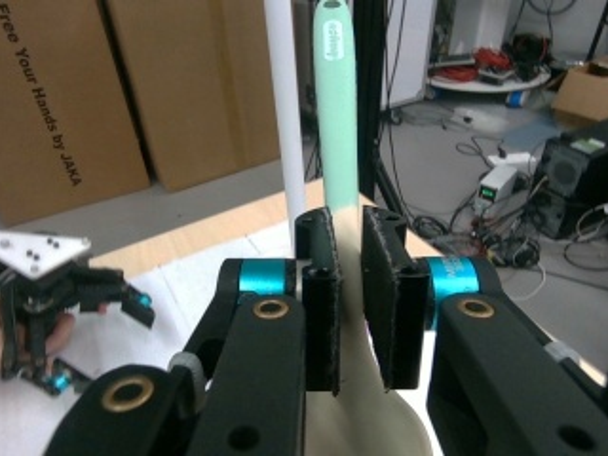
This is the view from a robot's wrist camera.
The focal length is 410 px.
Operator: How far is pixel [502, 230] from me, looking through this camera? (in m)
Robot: Approx. 1.590 metres
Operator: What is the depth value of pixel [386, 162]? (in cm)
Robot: Approx. 211.4 centimetres
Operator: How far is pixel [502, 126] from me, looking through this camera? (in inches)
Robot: Approx. 94.8 inches
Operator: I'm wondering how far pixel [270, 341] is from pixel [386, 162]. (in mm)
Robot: Approx. 2127 millimetres
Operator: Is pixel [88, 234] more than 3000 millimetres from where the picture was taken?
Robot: No
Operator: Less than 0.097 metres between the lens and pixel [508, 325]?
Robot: Yes
